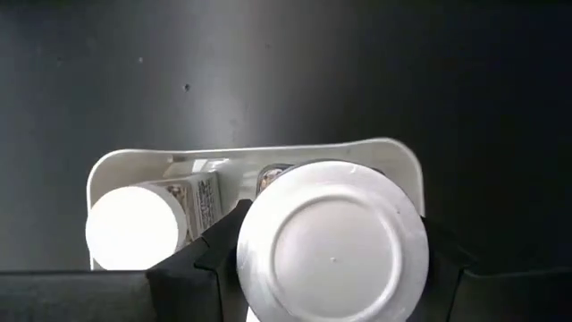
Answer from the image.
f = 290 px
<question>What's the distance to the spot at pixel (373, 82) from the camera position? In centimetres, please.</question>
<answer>Roughly 25.3 centimetres</answer>
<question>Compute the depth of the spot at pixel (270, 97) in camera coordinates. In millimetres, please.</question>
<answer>Roughly 254 millimetres</answer>
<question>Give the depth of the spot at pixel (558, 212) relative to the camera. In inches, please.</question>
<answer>Roughly 10.0 inches</answer>
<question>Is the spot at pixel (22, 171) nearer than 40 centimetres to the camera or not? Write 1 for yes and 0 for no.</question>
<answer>1</answer>
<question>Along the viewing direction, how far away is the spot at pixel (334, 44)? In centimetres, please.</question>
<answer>Roughly 25.2 centimetres</answer>
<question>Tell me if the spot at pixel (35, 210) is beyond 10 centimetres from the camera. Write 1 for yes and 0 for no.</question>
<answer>1</answer>
